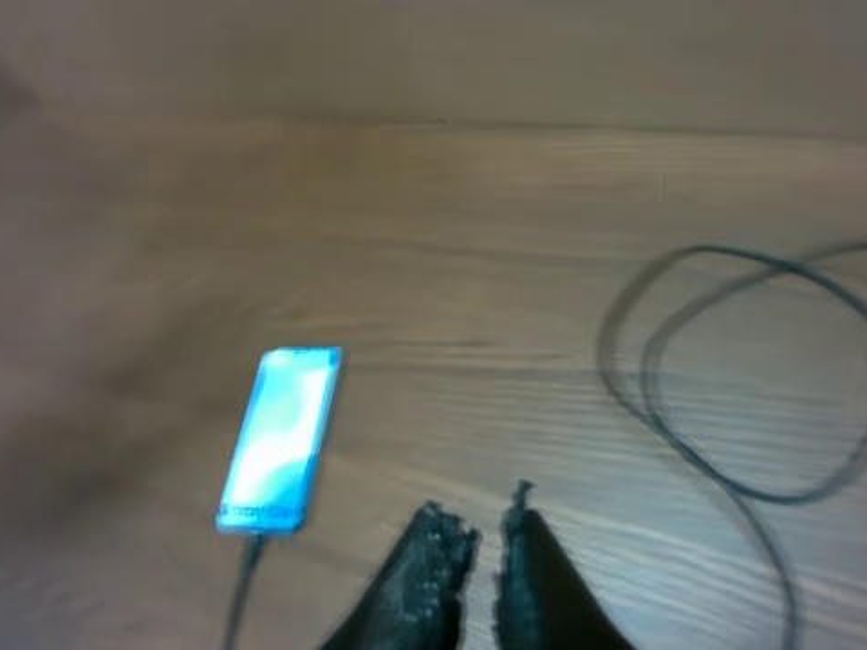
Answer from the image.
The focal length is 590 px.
Based on the photo, the length of the phone at pixel (288, 412) is estimated at 16 cm.
The camera sees the phone at pixel (288, 412) at a depth of 51 cm.
